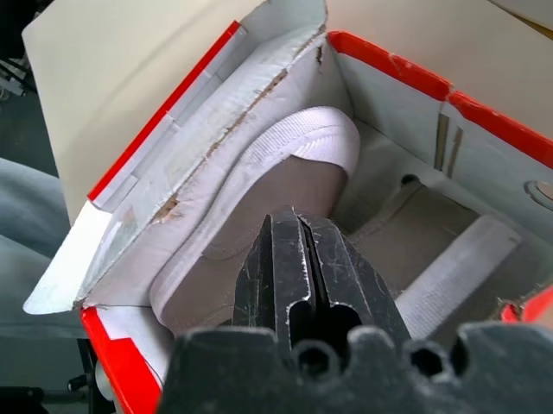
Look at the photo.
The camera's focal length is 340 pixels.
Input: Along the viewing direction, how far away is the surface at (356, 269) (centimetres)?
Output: Around 6.8 centimetres.
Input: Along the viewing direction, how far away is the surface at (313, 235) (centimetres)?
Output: Around 7.7 centimetres.
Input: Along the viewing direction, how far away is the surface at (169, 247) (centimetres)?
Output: Around 17.8 centimetres.
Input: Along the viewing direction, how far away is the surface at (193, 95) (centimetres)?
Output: Around 22.3 centimetres.
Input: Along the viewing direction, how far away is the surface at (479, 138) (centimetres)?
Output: Around 12.8 centimetres.
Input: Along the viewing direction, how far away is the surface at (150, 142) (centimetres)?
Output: Around 22.7 centimetres.
